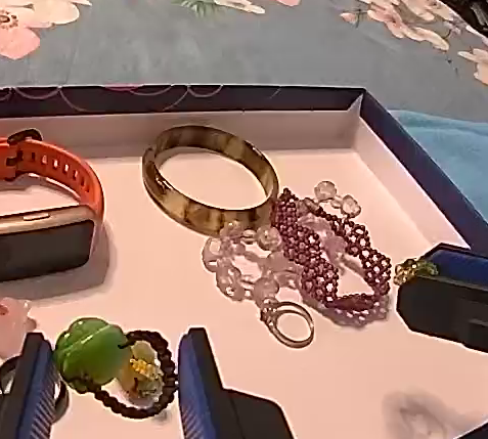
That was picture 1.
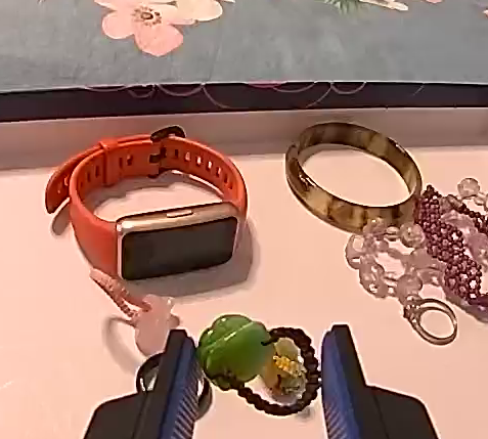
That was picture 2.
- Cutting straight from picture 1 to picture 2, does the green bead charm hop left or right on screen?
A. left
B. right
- B. right
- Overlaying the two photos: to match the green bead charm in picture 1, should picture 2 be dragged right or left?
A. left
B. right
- A. left
